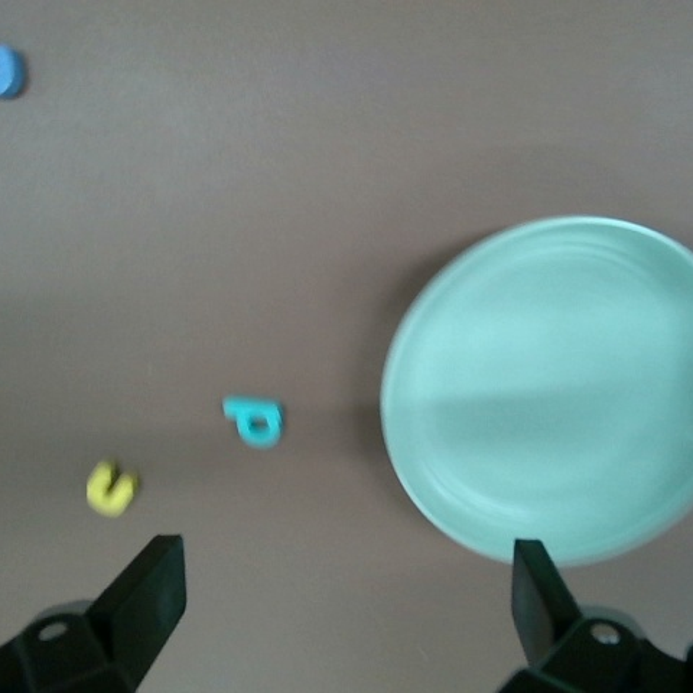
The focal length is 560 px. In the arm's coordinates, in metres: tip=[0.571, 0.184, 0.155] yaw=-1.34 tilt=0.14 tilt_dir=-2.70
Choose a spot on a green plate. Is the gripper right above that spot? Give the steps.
Green plate: at (566, 391)
Going straight down, the gripper lands at: (360, 383)
Gap right in the picture: about 0.119 m
Gap up in the picture: about -0.006 m
Picture right, in the arm's axes = (cos(yaw), sin(yaw)) = (cos(-1.34), sin(-1.34)) = (0.229, -0.973)
Picture up, in the arm's axes = (-sin(yaw), cos(yaw)) = (0.973, 0.229)
Move = gap right * picture right + gap up * picture up = 0.119 * (0.229, -0.973) + (-0.006) * (0.973, 0.229) = (0.021, -0.117) m
Goal = tip + move = (0.571, 0.184) + (0.021, -0.117) = (0.592, 0.067) m
Length of the move = sqrt(0.021^2 + (-0.117)^2) = 0.119 m
Lined up (within 0.02 m)? 0.119 >= 0.02, so no
